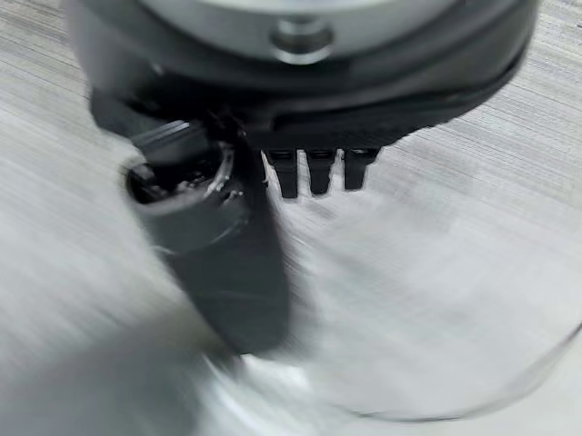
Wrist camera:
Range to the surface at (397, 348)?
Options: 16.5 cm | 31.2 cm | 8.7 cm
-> 16.5 cm
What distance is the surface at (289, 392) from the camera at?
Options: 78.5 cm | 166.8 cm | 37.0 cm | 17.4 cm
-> 17.4 cm
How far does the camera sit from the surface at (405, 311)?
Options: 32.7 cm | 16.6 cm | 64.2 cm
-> 16.6 cm
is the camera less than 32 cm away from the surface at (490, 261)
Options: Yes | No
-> Yes
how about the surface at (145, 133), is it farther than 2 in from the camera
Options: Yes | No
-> Yes
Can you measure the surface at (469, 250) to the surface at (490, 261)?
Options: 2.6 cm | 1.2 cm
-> 1.2 cm
